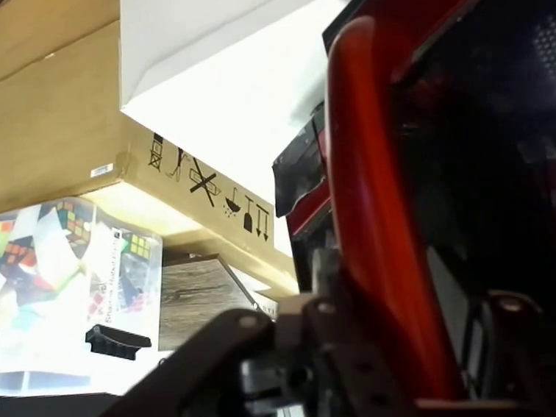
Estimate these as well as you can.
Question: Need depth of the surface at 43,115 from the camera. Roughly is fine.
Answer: 42 inches.

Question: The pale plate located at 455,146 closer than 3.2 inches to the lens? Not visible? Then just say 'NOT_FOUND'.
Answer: NOT_FOUND

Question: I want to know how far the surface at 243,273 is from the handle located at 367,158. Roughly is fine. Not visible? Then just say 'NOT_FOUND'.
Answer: 41 inches.

